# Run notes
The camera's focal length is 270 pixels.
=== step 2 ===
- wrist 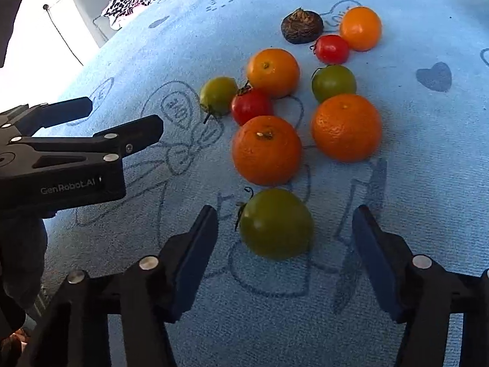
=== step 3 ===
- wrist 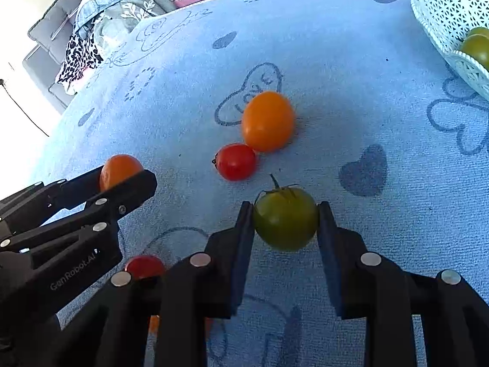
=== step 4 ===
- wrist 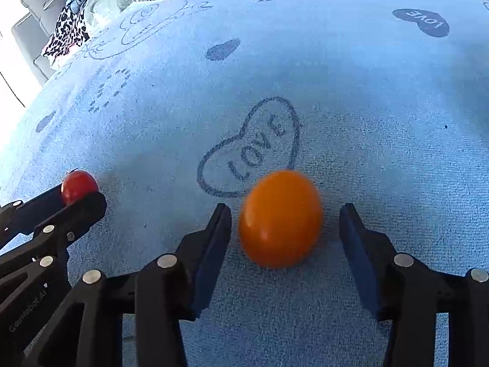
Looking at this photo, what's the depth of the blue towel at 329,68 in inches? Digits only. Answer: 8
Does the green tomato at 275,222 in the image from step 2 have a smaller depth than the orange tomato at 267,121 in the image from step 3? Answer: Yes.
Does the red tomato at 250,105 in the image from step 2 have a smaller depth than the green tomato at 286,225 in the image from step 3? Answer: No.
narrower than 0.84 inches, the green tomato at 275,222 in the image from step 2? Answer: No.
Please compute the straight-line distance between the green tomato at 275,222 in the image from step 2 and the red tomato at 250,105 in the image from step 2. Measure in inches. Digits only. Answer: 3
